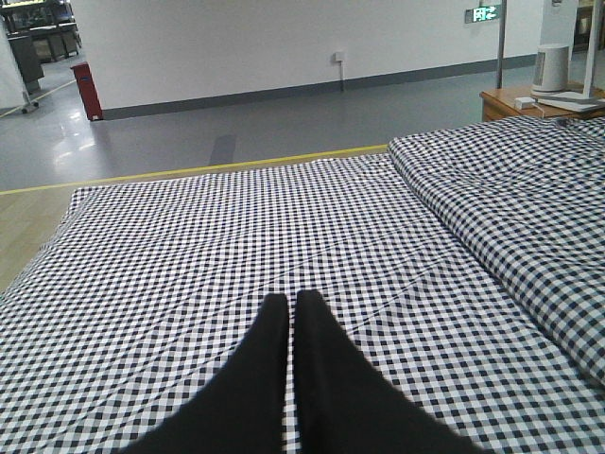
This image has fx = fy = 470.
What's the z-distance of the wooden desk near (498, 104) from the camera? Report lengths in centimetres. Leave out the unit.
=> 191
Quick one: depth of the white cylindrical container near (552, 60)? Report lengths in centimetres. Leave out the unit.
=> 183
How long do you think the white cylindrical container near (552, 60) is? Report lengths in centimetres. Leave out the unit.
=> 19
